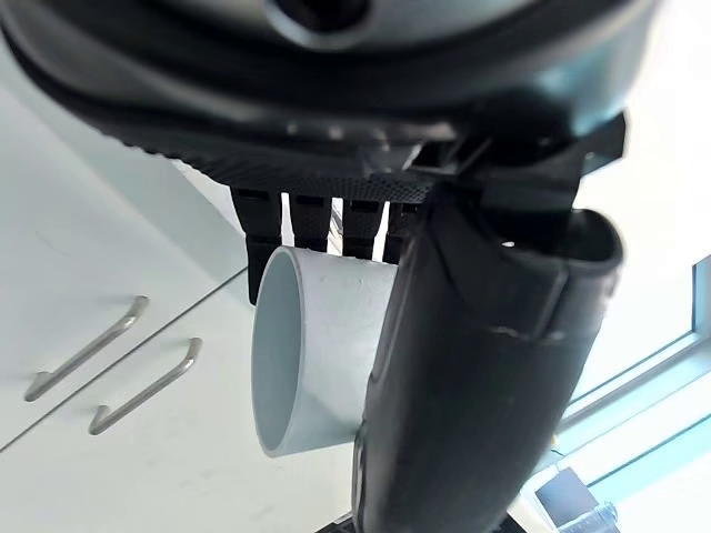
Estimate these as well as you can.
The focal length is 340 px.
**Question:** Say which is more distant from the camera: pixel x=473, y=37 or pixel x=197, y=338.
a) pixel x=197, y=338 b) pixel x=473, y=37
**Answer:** a) pixel x=197, y=338

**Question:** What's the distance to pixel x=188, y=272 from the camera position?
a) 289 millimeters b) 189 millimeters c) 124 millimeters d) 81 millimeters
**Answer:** a) 289 millimeters

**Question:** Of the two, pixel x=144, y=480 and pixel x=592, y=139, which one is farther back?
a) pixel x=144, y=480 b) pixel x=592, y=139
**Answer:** a) pixel x=144, y=480

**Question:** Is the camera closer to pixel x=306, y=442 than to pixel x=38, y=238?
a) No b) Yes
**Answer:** b) Yes

